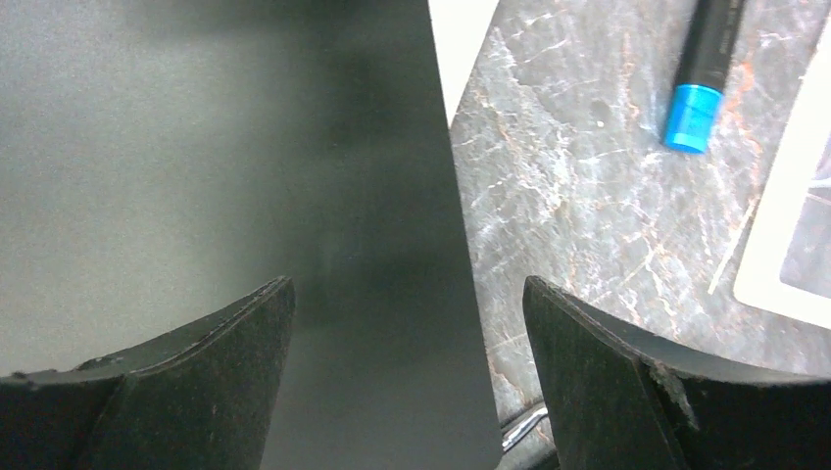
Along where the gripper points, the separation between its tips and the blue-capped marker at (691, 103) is 11.6 centimeters.
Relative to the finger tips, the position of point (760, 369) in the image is lower.
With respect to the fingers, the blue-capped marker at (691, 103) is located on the right.
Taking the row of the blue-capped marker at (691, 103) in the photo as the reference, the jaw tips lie below it.
